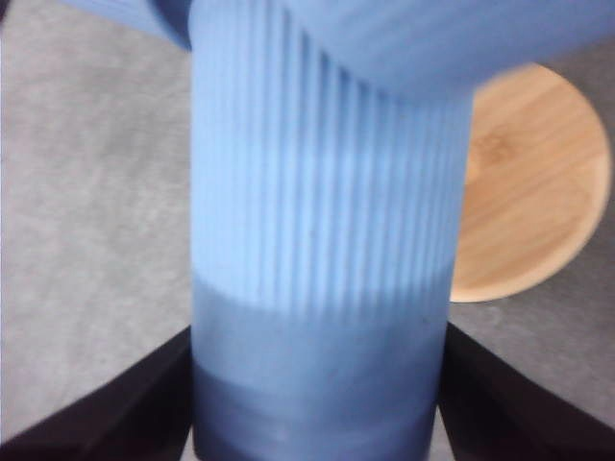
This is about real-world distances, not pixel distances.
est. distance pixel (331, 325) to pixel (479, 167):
20 cm
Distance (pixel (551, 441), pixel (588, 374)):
18 cm
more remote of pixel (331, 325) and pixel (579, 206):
pixel (579, 206)
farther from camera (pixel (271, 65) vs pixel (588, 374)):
pixel (588, 374)
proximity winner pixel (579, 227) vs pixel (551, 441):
pixel (551, 441)
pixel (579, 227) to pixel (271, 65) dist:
21 cm
